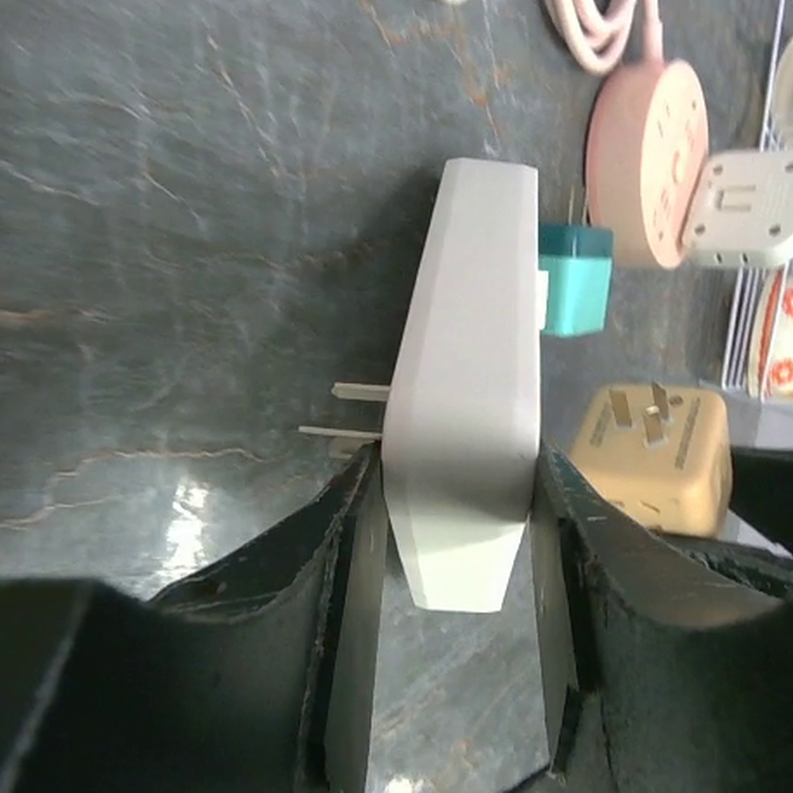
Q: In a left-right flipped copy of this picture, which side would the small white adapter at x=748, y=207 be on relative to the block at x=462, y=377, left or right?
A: Left.
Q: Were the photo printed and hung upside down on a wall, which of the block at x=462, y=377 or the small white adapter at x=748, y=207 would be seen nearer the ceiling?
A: The block.
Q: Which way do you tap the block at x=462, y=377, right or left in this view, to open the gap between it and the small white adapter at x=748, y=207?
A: Left.
